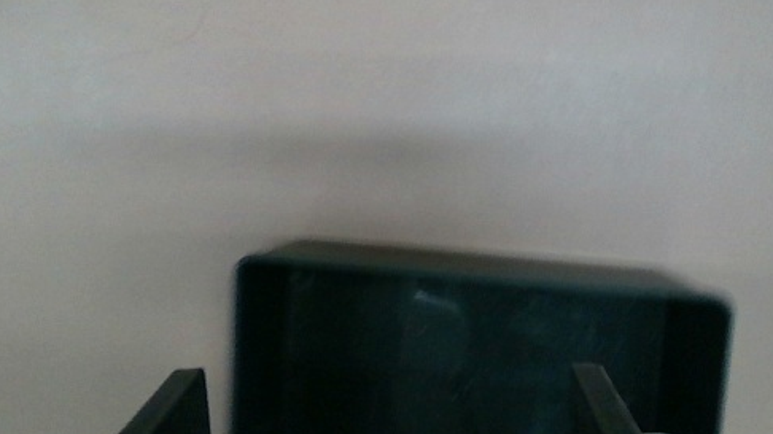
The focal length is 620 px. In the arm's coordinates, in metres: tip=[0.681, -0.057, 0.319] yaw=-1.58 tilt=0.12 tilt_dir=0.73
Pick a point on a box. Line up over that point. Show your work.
Box: pixel (474, 380)
Spot straight below the gripper: (447, 214)
Error right in the picture ≈ 0.020 m
Error up in the picture ≈ -0.132 m
Picture right, in the arm's axes = (cos(yaw), sin(yaw)) = (cos(-1.58), sin(-1.58)) = (-0.009, -1.000)
Picture up, in the arm's axes = (-sin(yaw), cos(yaw)) = (1.000, -0.009)
Move = error right * picture right + error up * picture up = 0.020 * (-0.009, -1.000) + (-0.132) * (1.000, -0.009) = (-0.132, -0.019) m
New position = tip + move = (0.681, -0.057) + (-0.132, -0.019) = (0.549, -0.076) m
Length of the move = sqrt((-0.132)^2 + (-0.019)^2) = 0.133 m
Already lined up (within 0.02 m)? 0.133 >= 0.02, so no
